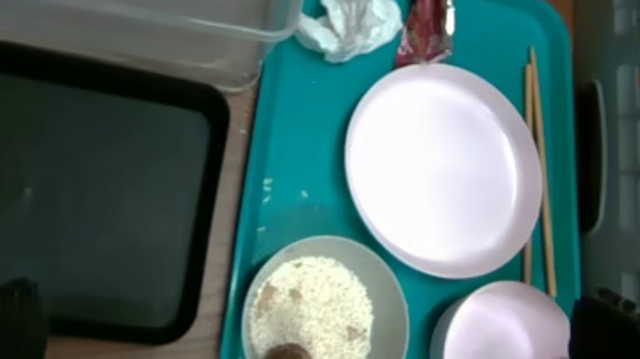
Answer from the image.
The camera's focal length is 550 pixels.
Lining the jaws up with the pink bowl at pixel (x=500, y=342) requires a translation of 15.5 cm to the right and 29.3 cm down.
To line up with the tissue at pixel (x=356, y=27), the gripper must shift right.
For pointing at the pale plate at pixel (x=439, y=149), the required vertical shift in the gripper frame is down.
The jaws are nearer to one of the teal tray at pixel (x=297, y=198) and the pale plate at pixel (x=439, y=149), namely the teal tray.
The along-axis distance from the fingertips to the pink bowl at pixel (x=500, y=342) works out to 25.1 cm.
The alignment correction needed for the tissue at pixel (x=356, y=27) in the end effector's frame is 3.8 cm to the right and 6.9 cm down.
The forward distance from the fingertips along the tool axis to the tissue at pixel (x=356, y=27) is 38.7 cm.
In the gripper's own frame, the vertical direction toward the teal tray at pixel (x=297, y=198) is down.
